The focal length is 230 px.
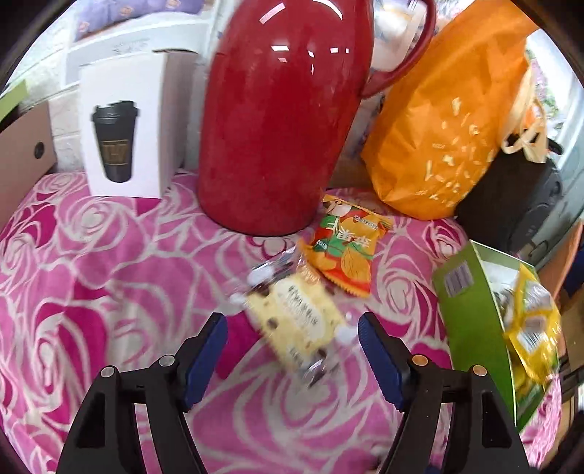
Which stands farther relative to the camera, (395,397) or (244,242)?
(244,242)

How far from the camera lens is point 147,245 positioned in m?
0.151

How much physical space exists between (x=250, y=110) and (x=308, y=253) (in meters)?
0.120

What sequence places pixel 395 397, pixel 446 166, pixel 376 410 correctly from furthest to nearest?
pixel 446 166, pixel 376 410, pixel 395 397

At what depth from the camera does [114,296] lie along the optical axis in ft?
0.384

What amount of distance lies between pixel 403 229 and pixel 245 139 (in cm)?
21.0

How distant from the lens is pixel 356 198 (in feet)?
0.888

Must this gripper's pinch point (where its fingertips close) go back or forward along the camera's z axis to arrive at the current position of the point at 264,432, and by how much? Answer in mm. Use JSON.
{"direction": "back", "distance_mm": 29}

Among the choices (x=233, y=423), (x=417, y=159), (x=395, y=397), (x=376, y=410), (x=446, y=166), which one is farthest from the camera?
(x=446, y=166)

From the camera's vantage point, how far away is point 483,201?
271mm

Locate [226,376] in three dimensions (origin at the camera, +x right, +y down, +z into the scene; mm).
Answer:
(-40, 73, 117)

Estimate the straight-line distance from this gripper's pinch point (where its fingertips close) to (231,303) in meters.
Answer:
0.045

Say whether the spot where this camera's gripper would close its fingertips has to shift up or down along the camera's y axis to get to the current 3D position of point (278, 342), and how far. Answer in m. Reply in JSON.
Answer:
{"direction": "down", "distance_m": 0.019}

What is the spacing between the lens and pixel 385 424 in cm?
12.0

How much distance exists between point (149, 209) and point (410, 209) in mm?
283

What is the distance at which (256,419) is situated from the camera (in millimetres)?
106

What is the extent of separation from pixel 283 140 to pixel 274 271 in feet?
0.323

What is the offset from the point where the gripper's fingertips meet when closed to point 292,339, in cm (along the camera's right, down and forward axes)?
(0.0, 1.7, 0.3)

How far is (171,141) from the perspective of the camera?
178 millimetres

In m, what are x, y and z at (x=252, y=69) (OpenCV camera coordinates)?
(-0.027, -0.125, 0.110)

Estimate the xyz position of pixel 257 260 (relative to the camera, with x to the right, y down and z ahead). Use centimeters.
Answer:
(-2.8, 0.3, 17.6)

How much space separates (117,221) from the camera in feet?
0.502

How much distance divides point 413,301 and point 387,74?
0.202m

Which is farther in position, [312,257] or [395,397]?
[312,257]

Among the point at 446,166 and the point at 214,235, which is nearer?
the point at 214,235

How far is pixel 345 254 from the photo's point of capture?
0.591ft
